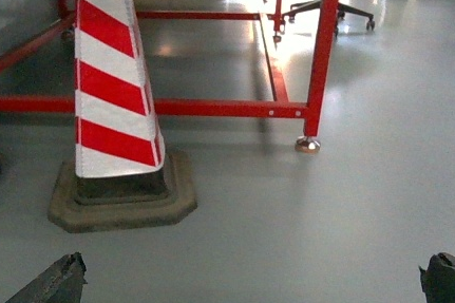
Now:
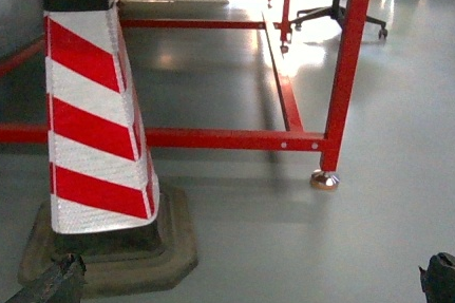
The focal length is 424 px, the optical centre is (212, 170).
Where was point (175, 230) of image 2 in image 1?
[178, 180]
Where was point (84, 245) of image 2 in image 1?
[103, 187]
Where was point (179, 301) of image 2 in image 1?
[182, 232]
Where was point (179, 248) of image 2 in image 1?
[182, 194]
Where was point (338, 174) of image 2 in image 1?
[319, 139]
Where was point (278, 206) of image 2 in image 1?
[266, 165]
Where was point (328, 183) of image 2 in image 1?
[311, 146]
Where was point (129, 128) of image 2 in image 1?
[141, 87]
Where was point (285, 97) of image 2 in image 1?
[274, 76]
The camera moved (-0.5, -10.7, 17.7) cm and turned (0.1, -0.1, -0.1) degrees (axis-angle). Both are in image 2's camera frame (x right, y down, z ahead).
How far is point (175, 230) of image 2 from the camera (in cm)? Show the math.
In image 1: (178, 180)
Lens distortion: small
Without the rotation = (178, 180) rotated by (-0.1, 0.1, 0.1) degrees = (179, 181)
Shift in y = 181 − 230 = -49 px
Pixels from centre = 181 − 170 = 11 px
Depth = (focal length × move down − pixels from centre × move ahead) ÷ shift = (424 × (-10.7) − 11 × 17.7) ÷ (-49) = (-4536.8 − 194.7) ÷ (-49) = -4731.5 ÷ (-49) = 96.6 cm
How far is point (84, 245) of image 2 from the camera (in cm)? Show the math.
In image 1: (103, 187)
Lens distortion: small
Without the rotation = (103, 187) rotated by (-0.1, 0.1, 0.1) degrees = (104, 188)
Shift in y = 188 − 245 = -57 px
Pixels from centre = 188 − 170 = 18 px
Depth = (focal length × move down − pixels from centre × move ahead) ÷ shift = (424 × (-10.7) − 18 × 17.7) ÷ (-57) = (-4536.8 − 318.6) ÷ (-57) = -4855.4 ÷ (-57) = 85.2 cm
